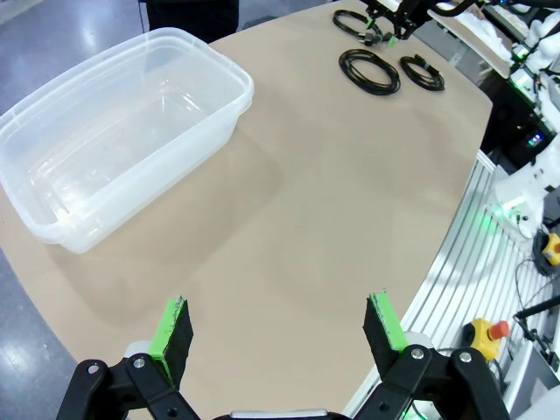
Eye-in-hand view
<question>For this image, determine the depth of the spot at pixel (92, 285).
a. 34.0 cm
b. 61.6 cm
c. 111.8 cm</question>
<answer>a.</answer>
<question>Looking at this photo, would you say the spot at pixel (436, 214) is nearer to the camera than the spot at pixel (87, 66)?
a. Yes
b. No</question>
<answer>b.</answer>
<question>Compute the depth of the spot at pixel (169, 109) in camera coordinates.
a. 205.2 cm
b. 98.8 cm
c. 22.9 cm
d. 47.5 cm</question>
<answer>d.</answer>
<question>Between the spot at pixel (195, 273) and the spot at pixel (92, 285), what's the distance?
a. 26.6 cm
b. 13.5 cm</question>
<answer>b.</answer>
